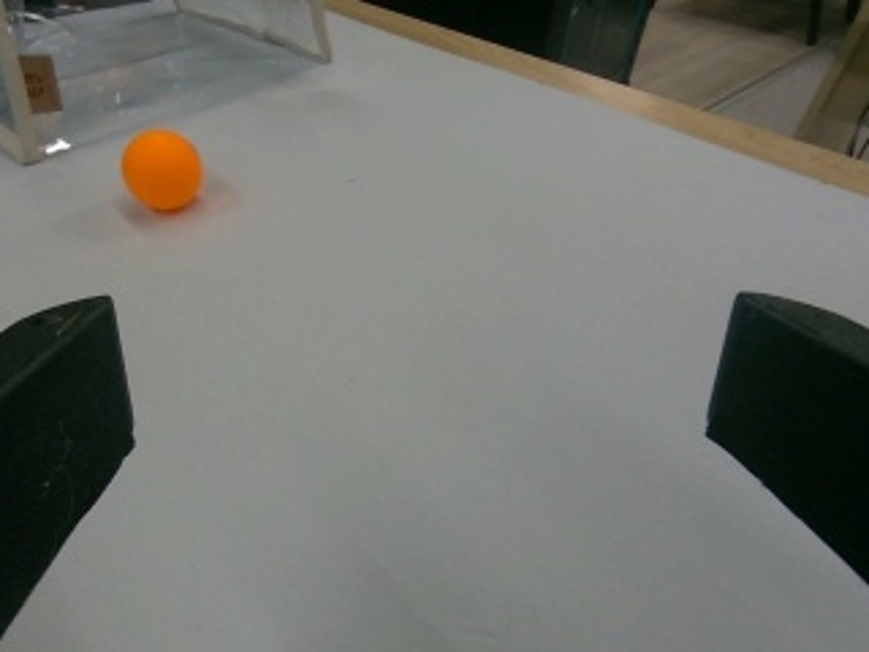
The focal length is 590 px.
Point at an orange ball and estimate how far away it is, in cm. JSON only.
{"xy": [164, 172], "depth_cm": 29.5}
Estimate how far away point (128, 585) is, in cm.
17.2
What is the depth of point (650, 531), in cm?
18.4
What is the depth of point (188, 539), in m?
0.182
